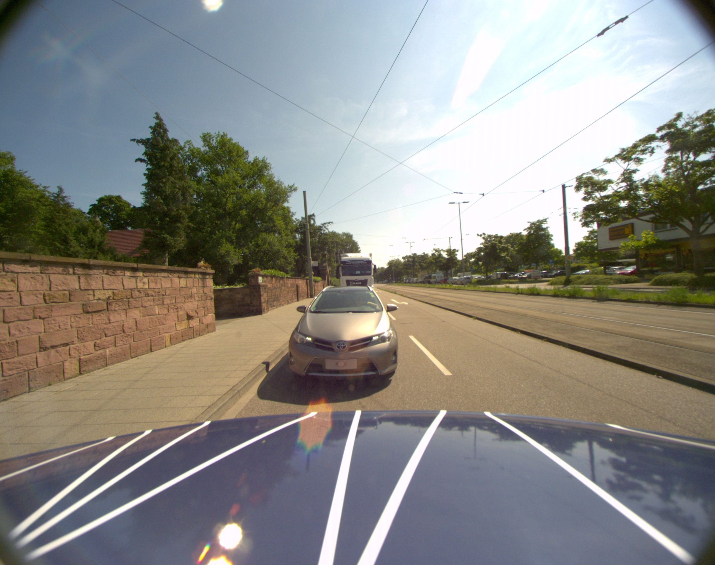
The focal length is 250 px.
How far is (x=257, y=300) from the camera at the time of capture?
1242 centimetres

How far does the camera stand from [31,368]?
357cm

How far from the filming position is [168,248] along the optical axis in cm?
1374

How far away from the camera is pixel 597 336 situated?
621 cm

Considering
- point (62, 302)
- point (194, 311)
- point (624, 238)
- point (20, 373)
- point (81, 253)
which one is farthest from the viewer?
point (624, 238)

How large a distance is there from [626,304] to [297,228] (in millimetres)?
34591

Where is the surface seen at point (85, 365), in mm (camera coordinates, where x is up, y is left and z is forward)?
(-1358, 4628, 4258)

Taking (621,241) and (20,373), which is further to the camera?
(621,241)

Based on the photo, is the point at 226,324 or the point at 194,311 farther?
the point at 226,324

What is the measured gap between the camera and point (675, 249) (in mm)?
24194

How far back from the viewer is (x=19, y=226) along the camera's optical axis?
90.1 feet

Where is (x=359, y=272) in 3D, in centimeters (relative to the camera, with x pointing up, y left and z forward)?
(105, -3, 2046)

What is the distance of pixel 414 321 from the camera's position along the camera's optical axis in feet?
33.3

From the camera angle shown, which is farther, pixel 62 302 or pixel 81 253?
pixel 81 253

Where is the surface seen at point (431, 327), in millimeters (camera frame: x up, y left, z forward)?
(-1475, -2545, 8747)

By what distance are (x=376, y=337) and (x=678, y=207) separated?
2415cm

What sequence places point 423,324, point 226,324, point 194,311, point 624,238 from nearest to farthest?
point 194,311, point 423,324, point 226,324, point 624,238

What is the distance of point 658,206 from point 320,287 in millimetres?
29675

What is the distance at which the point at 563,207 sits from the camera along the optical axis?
26514 mm

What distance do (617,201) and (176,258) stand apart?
132 feet

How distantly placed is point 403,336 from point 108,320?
6738 mm

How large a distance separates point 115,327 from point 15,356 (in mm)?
1442

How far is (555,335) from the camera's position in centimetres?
653
